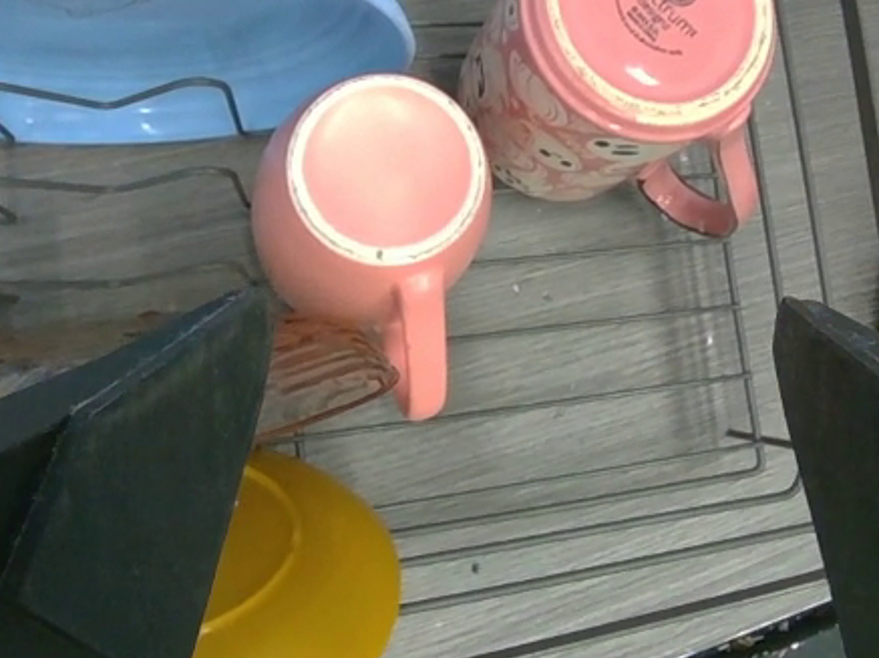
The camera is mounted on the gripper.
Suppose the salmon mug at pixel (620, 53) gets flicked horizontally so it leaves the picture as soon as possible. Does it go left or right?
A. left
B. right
B.
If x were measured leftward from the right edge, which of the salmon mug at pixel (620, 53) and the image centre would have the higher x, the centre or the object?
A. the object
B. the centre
B.
